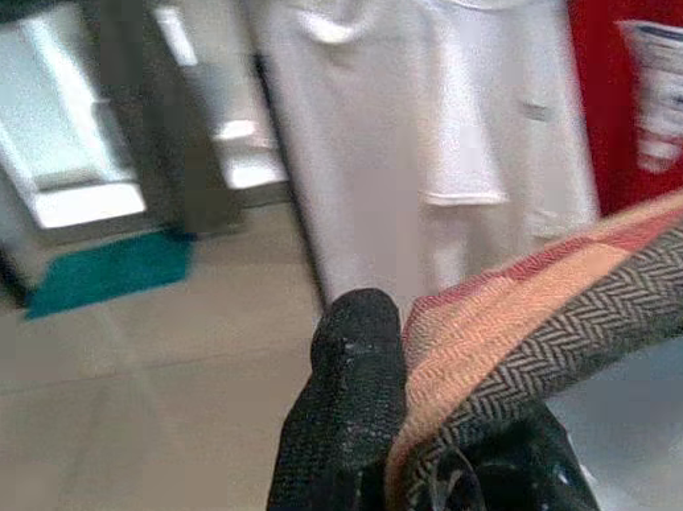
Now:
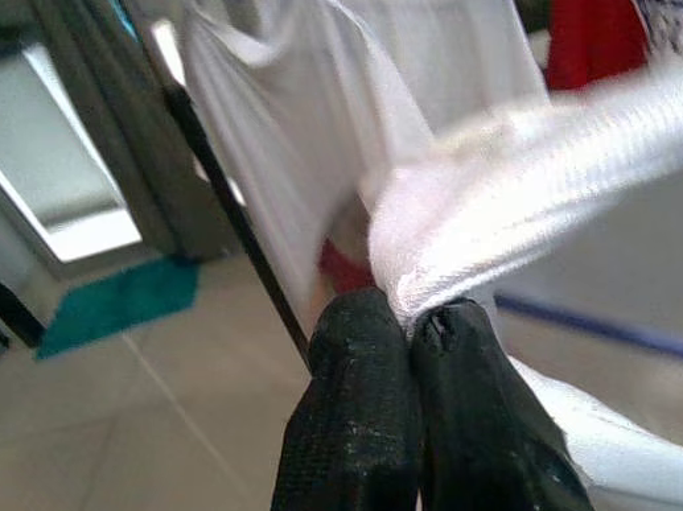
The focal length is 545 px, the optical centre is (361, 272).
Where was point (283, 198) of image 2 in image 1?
[327, 168]
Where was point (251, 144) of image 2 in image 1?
[309, 116]
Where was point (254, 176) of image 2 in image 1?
[304, 145]
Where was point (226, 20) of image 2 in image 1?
[312, 2]
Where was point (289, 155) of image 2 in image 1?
[344, 128]
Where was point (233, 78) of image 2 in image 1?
[305, 55]
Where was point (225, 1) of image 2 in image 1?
out of view
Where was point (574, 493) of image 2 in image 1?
on the gripper
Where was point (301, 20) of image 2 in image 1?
[381, 9]
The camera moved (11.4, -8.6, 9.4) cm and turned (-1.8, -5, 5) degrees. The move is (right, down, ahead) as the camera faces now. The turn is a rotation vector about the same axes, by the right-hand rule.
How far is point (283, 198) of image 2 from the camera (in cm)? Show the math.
Match in image 1: (327, 168)
Lens distortion: small
Corrected for the turn = (327, 168) rotated by (1.8, 5, -5) degrees = (365, 152)
Shift in x = 365 − 283 = 82 px
Pixels from centre = 365 − 361 = 4 px
Depth = (focal length × move right − pixels from centre × move ahead) ÷ shift = (545 × 11.4 − 4 × 9.4) ÷ 82 = (6213 − 37.6) ÷ 82 = 6175.4 ÷ 82 = 75.3 cm
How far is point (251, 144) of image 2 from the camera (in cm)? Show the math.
Match in image 1: (309, 116)
Lens distortion: small
Corrected for the turn = (309, 116) rotated by (1.8, 5, -5) degrees = (342, 101)
Shift in x = 342 − 251 = 91 px
Pixels from centre = 342 − 361 = -19 px
Depth = (focal length × move right − pixels from centre × move ahead) ÷ shift = (545 × 11.4 − (-19) × 9.4) ÷ 91 = (6213 − (-178.6)) ÷ 91 = 6391.6 ÷ 91 = 70.2 cm
